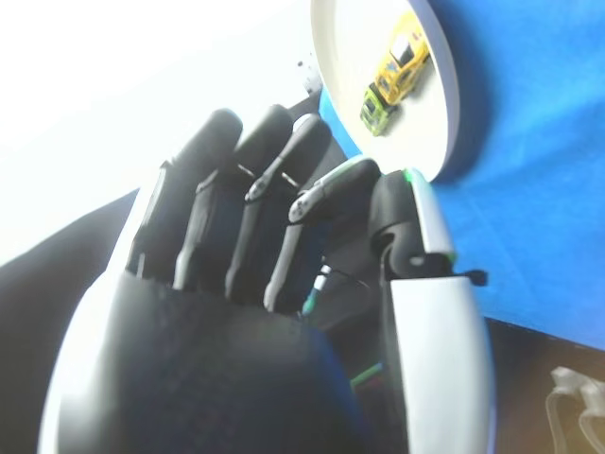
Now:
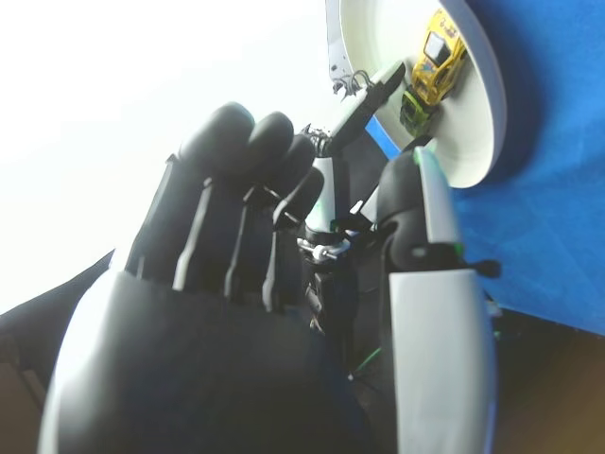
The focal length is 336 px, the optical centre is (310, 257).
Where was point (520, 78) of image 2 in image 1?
[473, 82]
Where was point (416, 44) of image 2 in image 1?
[382, 44]
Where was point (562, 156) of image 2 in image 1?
[505, 158]
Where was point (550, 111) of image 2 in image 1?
[497, 115]
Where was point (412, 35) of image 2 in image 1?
[379, 35]
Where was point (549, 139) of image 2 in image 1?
[495, 141]
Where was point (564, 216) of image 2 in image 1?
[505, 214]
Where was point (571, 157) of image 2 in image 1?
[512, 159]
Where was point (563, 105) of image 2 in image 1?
[508, 110]
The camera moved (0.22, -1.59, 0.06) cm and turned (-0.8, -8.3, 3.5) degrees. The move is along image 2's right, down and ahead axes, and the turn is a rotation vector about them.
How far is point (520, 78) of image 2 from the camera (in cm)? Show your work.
Same point in image 1: (473, 82)
Lens distortion: too large to triangulate
Depth by eye ≈ 17.9 cm
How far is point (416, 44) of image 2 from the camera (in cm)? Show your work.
Same point in image 1: (382, 44)
Lens distortion: too large to triangulate
Depth by eye ≈ 23.7 cm
